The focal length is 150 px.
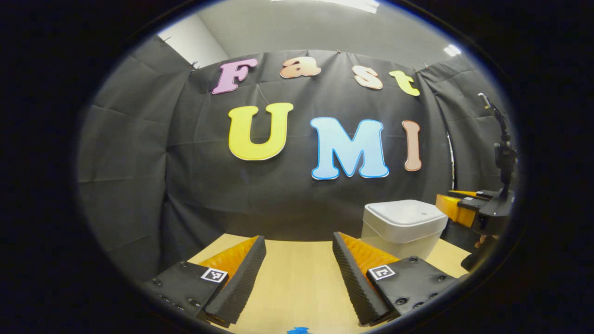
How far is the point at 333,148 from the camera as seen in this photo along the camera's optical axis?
69.6 cm

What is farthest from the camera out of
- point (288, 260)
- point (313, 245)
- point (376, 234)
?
point (313, 245)

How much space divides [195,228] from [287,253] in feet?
1.98

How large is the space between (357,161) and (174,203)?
1122mm

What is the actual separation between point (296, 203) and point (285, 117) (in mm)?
498

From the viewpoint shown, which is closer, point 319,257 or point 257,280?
point 257,280

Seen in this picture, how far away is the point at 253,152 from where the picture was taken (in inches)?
27.87

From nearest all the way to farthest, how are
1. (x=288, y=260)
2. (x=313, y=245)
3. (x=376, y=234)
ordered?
1. (x=376, y=234)
2. (x=288, y=260)
3. (x=313, y=245)

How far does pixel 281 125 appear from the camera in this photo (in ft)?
2.35

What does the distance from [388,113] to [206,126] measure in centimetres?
108.9

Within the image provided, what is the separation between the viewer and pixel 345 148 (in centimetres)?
69.5

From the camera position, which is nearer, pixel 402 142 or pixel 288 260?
pixel 288 260

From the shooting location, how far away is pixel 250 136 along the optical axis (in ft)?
2.36

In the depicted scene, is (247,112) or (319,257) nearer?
(319,257)

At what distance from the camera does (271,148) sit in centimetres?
71.3

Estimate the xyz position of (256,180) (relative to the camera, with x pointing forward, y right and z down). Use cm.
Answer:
(71.3, -19.1, 4.7)

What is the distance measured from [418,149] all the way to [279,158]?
864mm

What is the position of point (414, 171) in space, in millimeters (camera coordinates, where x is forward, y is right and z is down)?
(698, 732, 0)

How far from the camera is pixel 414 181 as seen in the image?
2.292 ft

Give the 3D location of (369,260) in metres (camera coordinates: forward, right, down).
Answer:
(0.081, 0.054, 0.073)

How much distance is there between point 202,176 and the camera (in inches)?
27.90

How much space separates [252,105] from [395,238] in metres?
0.89

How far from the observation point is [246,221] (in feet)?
2.33
